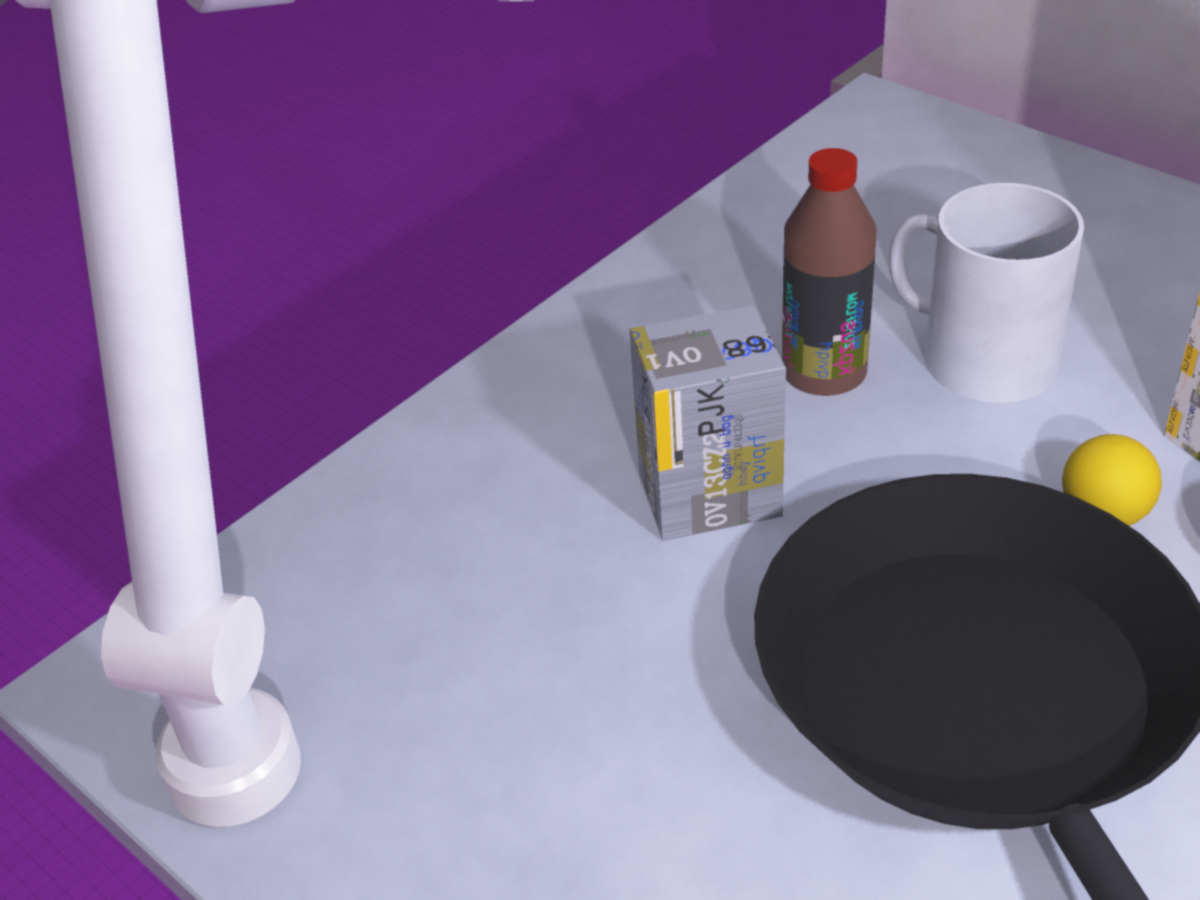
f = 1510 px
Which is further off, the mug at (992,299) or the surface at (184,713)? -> the mug at (992,299)
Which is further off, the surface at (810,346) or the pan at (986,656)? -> the surface at (810,346)
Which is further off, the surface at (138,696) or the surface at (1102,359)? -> the surface at (1102,359)
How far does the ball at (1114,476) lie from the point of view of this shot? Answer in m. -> around 0.875 m
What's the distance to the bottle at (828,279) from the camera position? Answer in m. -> around 0.955 m
